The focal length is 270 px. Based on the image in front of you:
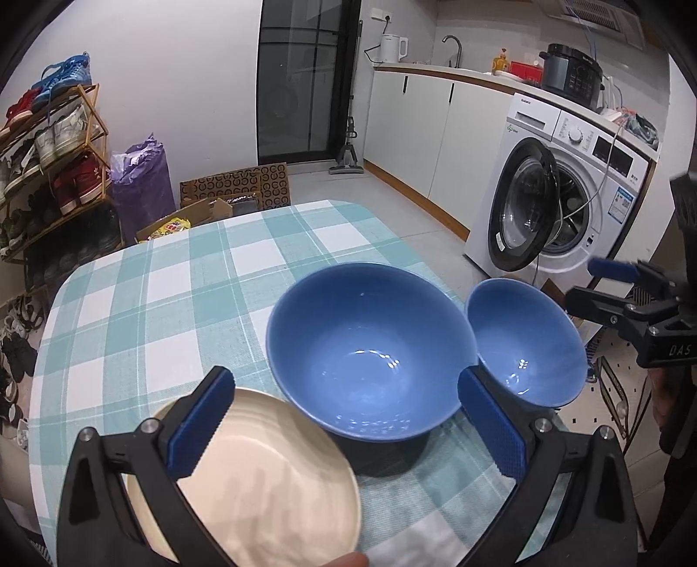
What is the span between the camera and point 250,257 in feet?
1.329

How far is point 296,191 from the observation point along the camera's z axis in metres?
1.612

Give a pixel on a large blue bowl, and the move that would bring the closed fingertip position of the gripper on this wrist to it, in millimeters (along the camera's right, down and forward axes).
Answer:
(370, 349), offset (26, 28, 147)

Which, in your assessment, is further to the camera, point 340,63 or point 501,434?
point 340,63

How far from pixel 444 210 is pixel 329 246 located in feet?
3.924

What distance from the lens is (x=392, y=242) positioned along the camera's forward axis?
46.9 cm

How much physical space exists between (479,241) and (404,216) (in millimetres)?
508

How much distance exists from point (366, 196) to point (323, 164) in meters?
0.531

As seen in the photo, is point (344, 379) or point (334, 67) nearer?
point (344, 379)

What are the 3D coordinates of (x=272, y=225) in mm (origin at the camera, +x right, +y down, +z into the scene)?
(-138, -120, 478)

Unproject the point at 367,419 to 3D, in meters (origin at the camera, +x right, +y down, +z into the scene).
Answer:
(0.019, 0.118, 0.223)

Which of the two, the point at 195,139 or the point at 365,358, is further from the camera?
the point at 195,139

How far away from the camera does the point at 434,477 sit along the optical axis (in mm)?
199

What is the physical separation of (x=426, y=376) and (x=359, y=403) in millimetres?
69

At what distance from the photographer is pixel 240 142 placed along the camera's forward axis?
96.2cm

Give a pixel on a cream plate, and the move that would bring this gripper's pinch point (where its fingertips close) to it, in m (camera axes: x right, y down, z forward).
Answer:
(261, 484), offset (-0.073, 0.132, 0.045)

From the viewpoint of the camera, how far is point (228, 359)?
0.274 metres

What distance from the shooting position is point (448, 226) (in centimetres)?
142.5

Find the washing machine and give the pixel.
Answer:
(562, 196)

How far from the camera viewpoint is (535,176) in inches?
28.52
